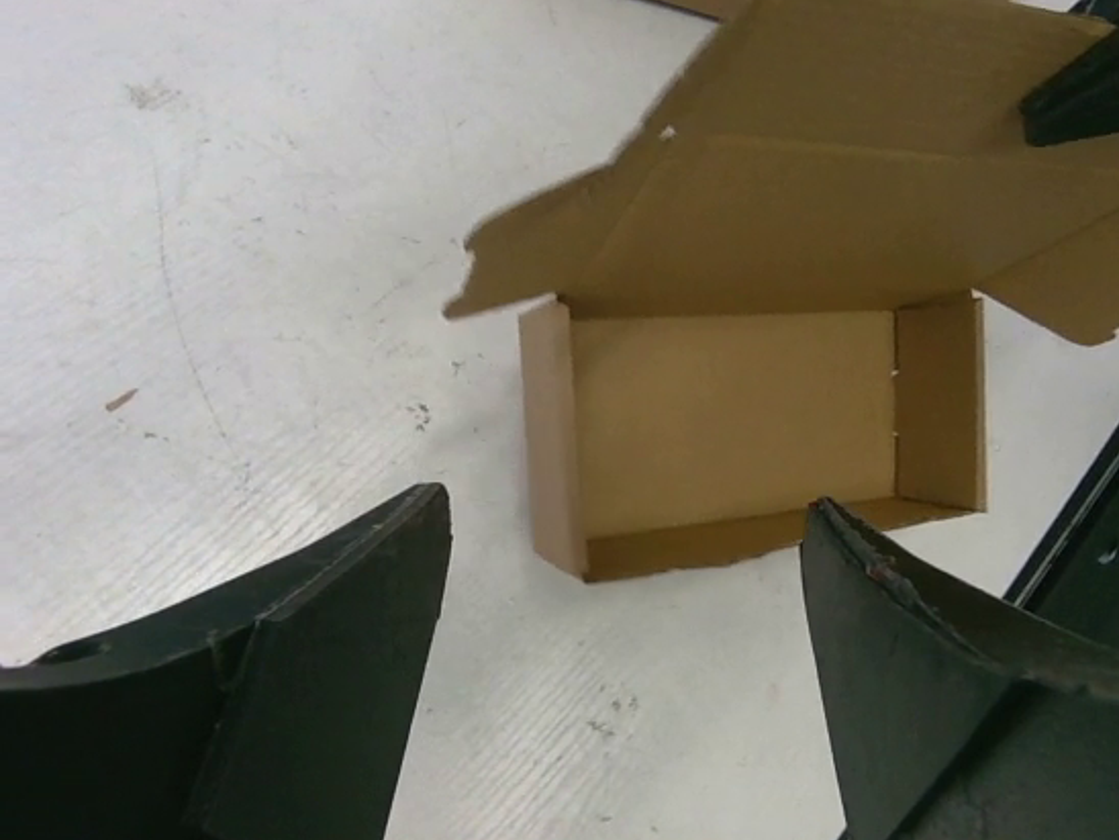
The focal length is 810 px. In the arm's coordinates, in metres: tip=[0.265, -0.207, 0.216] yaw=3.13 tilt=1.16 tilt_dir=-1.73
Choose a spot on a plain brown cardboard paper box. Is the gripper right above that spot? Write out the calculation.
Plain brown cardboard paper box: at (756, 346)
Spot straight below the gripper: (487, 572)
Gap right in the picture ≈ 0.102 m
Gap up in the picture ≈ 0.096 m
Picture right, in the arm's axes = (cos(yaw), sin(yaw)) = (cos(3.13), sin(3.13)) = (-1.000, 0.012)
Picture up, in the arm's axes = (-sin(yaw), cos(yaw)) = (-0.012, -1.000)
Move = gap right × picture right + gap up × picture up = 0.102 × (-1.000, 0.012) + 0.096 × (-0.012, -1.000) = (-0.103, -0.095) m
Target = tip + move = (0.265, -0.207) + (-0.103, -0.095) = (0.162, -0.302) m
Length of the move = √((-0.103)² + (-0.095)²) = 0.140 m
Lined up (within 0.02 m)? 0.140 ≥ 0.02, so no
